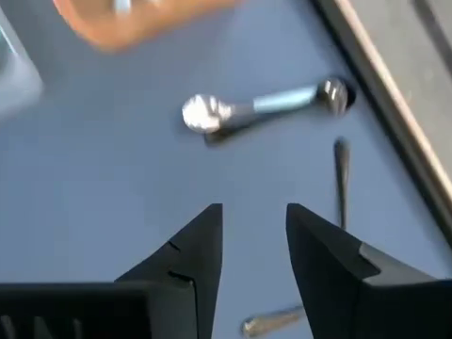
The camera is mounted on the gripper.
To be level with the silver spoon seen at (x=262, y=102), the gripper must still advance 21.5 cm.
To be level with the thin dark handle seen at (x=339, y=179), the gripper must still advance 20.6 cm.
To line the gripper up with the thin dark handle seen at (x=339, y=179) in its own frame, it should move 10.2 cm to the right and 6.8 cm down.
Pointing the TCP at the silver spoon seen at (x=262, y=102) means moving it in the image up.
